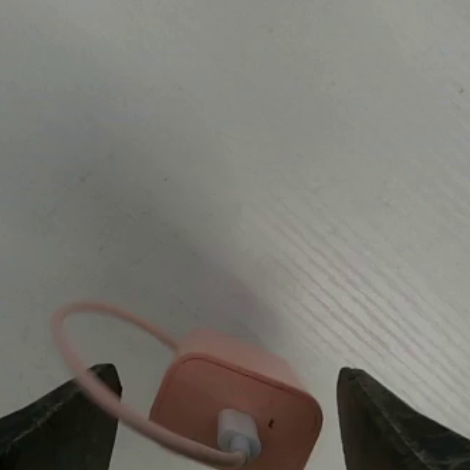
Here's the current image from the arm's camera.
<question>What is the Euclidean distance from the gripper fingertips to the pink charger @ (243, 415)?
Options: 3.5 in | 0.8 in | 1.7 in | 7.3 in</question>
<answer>0.8 in</answer>
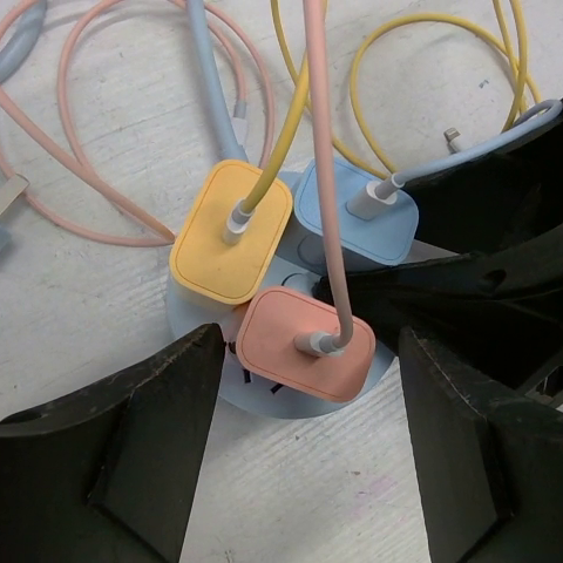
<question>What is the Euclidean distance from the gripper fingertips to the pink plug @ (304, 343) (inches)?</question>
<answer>0.6 in</answer>
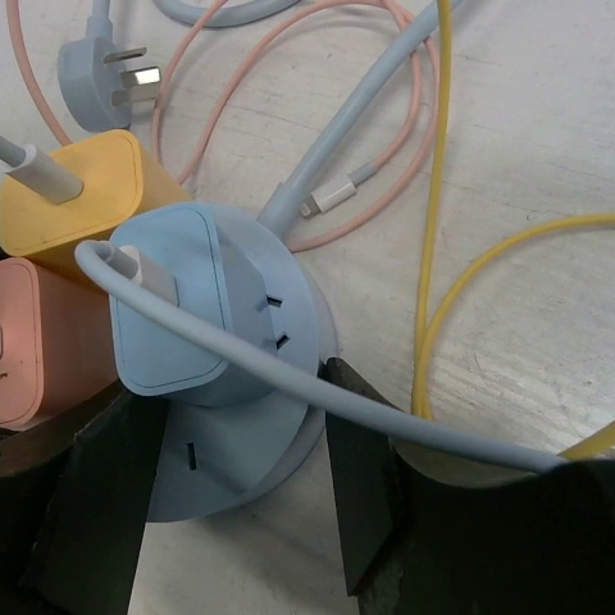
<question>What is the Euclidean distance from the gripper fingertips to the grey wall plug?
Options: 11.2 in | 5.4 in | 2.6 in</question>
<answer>5.4 in</answer>
